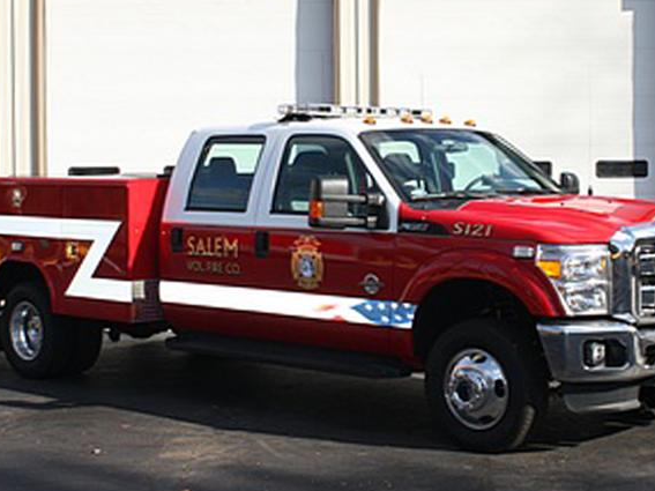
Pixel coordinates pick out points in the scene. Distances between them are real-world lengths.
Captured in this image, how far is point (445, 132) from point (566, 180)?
0.99m

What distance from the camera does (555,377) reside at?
7.20 metres

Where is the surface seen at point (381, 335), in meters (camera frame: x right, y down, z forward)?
(0.34, 0.56, 8.09)

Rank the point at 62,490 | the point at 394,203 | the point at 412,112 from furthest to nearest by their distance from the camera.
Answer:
1. the point at 412,112
2. the point at 394,203
3. the point at 62,490

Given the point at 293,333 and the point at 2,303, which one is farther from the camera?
the point at 2,303

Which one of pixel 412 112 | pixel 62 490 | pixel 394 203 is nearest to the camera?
pixel 62 490

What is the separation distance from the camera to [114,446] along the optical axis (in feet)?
25.9

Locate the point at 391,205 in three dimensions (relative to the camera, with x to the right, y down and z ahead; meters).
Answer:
(0.39, -0.25, 8.00)

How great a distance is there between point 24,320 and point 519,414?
185 inches

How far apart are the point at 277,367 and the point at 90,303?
1.88 m

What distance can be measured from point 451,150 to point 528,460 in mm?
2293

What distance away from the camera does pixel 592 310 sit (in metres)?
7.19

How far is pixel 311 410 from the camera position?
29.4 ft

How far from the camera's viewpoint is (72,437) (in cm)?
819

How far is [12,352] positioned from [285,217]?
3149 mm

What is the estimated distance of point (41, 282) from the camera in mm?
10407

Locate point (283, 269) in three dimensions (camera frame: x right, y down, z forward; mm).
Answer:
(-290, 160, 8567)

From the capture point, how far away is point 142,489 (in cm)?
679

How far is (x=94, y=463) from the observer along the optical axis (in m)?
7.42

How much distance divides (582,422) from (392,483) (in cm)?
210

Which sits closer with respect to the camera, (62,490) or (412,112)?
(62,490)

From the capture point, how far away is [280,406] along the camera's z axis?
30.0 feet
